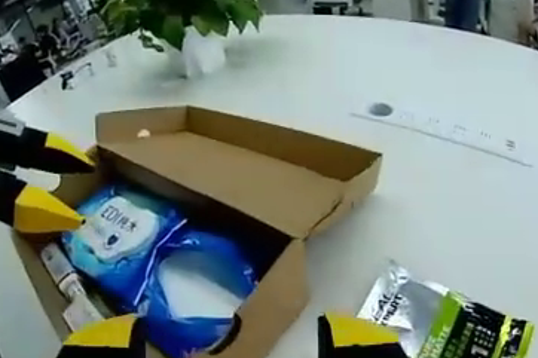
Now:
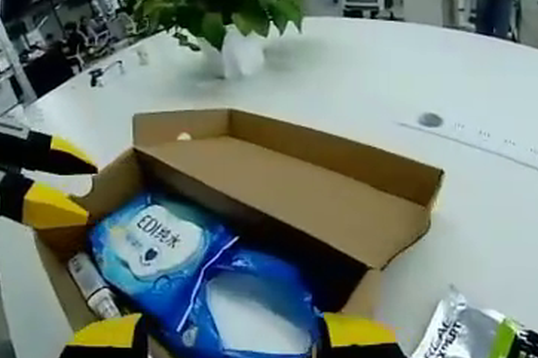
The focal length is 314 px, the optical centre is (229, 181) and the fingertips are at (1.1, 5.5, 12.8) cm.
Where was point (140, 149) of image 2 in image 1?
[103, 146]
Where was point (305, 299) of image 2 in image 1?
[245, 272]
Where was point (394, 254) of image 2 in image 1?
[315, 225]
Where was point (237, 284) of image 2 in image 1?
[186, 262]
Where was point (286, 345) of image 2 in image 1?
[225, 310]
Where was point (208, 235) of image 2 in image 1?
[162, 219]
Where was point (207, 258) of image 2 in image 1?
[159, 239]
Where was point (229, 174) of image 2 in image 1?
[183, 166]
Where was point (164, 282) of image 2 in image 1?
[124, 264]
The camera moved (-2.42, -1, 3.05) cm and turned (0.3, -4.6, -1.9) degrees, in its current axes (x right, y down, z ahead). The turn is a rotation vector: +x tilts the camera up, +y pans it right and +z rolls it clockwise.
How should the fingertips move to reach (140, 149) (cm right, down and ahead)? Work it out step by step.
Match in image 1: (103, 146)
Lens distortion: small
Corrected for the turn = (103, 146) rotated by (-0.3, 4.6, 1.9) degrees = (133, 145)
Shift in x = 133 - 140 = -7 px, too small to triangulate
Estimated depth ≈ 34.4 cm
Right of the camera ≈ -10.1 cm
Down from the camera ≈ -3.7 cm
From the fingertips = (right, down, depth) - fingertips = (-10.1, -3.7, 34.4) - (1.1, 5.5, 12.8) = (-11.2, -9.2, 21.6) cm
Would closing now pinch that exact spot? no
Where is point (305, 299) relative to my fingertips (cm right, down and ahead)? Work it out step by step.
Match in image 1: (245, 272)
Lens distortion: too large to triangulate
Estimated depth ≈ 19.2 cm
Right of the camera ≈ 5.0 cm
Down from the camera ≈ 7.7 cm
From the fingertips = (right, down, depth) - fingertips = (5.0, 7.7, 19.2) - (1.1, 5.5, 12.8) = (3.9, 2.2, 6.4) cm
Would closing now pinch that exact spot? no
